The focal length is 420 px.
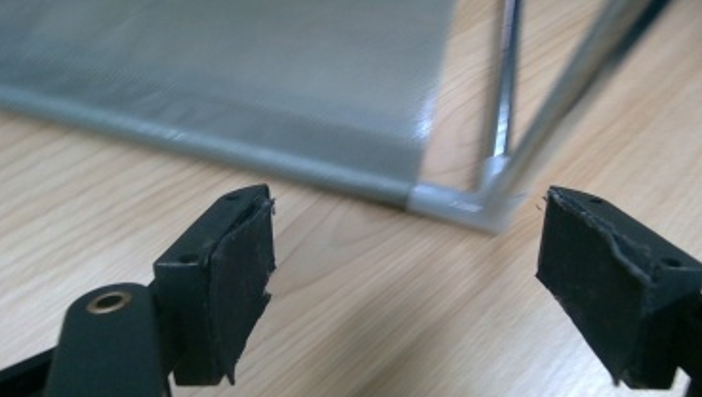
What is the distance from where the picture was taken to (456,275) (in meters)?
0.14

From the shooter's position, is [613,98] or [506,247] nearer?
[506,247]

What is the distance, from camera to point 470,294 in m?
0.14

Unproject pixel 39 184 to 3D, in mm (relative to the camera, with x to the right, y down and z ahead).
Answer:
(-115, -5, 156)

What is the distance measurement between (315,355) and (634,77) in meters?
0.19

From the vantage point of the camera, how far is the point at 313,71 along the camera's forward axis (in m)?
0.18

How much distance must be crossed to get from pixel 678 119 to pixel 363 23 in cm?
15.0

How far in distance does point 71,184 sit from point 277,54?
0.321ft

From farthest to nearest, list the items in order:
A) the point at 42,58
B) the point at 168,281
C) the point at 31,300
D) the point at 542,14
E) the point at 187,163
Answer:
the point at 542,14, the point at 42,58, the point at 187,163, the point at 31,300, the point at 168,281

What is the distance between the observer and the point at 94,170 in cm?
15.9

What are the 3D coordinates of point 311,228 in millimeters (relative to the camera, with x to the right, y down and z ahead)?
(-14, 10, 149)

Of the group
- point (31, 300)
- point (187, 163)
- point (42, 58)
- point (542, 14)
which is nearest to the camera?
point (31, 300)

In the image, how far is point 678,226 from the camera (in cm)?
15.1

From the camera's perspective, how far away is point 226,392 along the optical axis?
12.5cm

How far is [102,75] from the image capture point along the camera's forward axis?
0.596ft

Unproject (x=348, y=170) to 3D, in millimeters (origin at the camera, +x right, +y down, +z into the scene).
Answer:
(-1, -11, 161)

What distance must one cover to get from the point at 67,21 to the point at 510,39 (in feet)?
0.69

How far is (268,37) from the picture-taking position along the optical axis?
0.19 meters

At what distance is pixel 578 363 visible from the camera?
129mm

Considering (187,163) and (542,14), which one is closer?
(187,163)

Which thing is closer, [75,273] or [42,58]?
[75,273]

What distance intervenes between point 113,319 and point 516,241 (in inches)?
5.03
